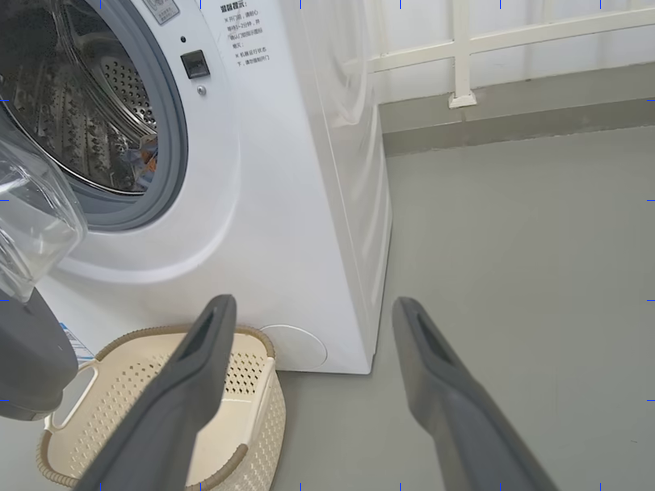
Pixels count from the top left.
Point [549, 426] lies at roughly 450 millimeters from the camera.
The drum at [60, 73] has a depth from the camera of 596 millimeters.
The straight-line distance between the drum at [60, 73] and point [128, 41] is 378 millimeters.
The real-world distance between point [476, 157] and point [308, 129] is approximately 765 millimeters.
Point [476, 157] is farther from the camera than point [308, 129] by 652 millimeters.
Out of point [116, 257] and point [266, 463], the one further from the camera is point [116, 257].
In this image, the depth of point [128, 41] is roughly 333 millimeters.
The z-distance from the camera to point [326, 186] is 379 millimeters.
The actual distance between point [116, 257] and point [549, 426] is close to 565 millimeters.
